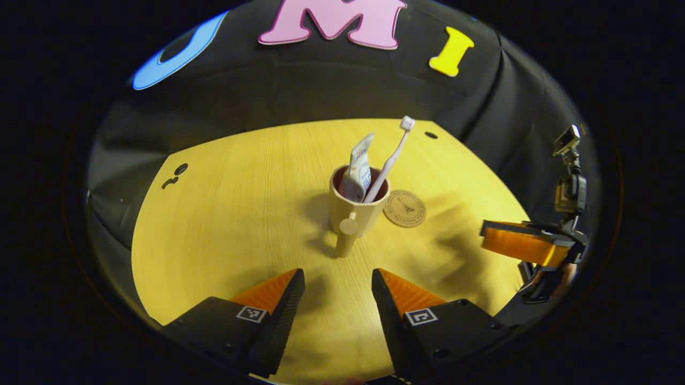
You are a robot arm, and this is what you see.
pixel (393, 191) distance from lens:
333 mm
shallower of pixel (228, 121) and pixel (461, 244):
pixel (461, 244)
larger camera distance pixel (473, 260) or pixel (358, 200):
pixel (473, 260)
